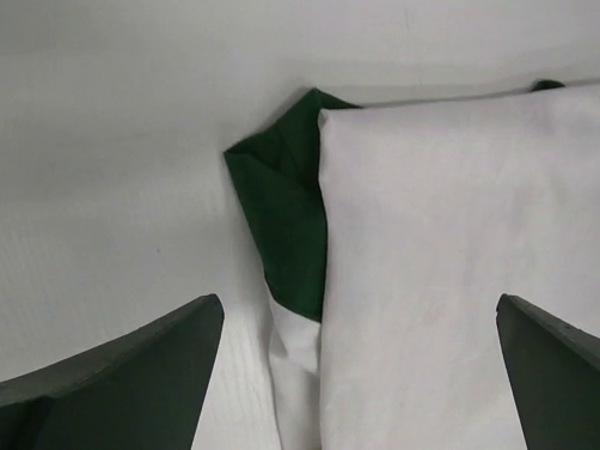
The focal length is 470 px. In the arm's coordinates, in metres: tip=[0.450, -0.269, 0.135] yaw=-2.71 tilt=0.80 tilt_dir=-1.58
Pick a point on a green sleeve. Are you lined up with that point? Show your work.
Green sleeve: at (282, 214)
Going straight down, the gripper lands at: (282, 258)
Error right in the picture ≈ 0.002 m
Error up in the picture ≈ 0.020 m
Picture right, in the arm's axes = (cos(yaw), sin(yaw)) = (cos(-2.71), sin(-2.71)) = (-0.908, -0.418)
Picture up, in the arm's axes = (-sin(yaw), cos(yaw)) = (0.418, -0.908)
Move = error right × picture right + error up × picture up = 0.002 × (-0.908, -0.418) + 0.020 × (0.418, -0.908) = (0.007, -0.019) m
Goal = tip + move = (0.450, -0.269) + (0.007, -0.019) = (0.457, -0.288) m
Distance to move = √(0.007² + (-0.019)²) = 0.02025 m
Lined up (within 0.02 m)? 0.02025 ≥ 0.02, so no
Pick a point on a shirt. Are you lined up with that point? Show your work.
Shirt: at (491, 280)
Going straight down, the gripper lands at: (282, 258)
Error right in the picture ≈ 0.136 m
Error up in the picture ≈ -0.026 m
Picture right, in the arm's axes = (cos(yaw), sin(yaw)) = (cos(-2.71), sin(-2.71)) = (-0.908, -0.418)
Picture up, in the arm's axes = (-sin(yaw), cos(yaw)) = (0.418, -0.908)
Move = error right × picture right + error up × picture up = 0.136 × (-0.908, -0.418) + (-0.026) × (0.418, -0.908) = (-0.134, -0.033) m
Goal = tip + move = (0.450, -0.269) + (-0.134, -0.033) = (0.316, -0.302) m
Distance to move = √((-0.134)² + (-0.033)²) = 0.138 m
Lined up (within 0.02 m)? 0.138 ≥ 0.02, so no
